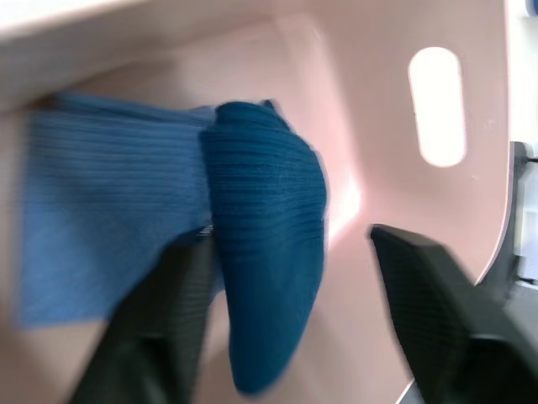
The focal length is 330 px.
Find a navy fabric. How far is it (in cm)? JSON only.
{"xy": [123, 177], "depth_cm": 10.8}
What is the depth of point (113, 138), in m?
0.107
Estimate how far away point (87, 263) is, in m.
0.108
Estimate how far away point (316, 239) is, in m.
0.134
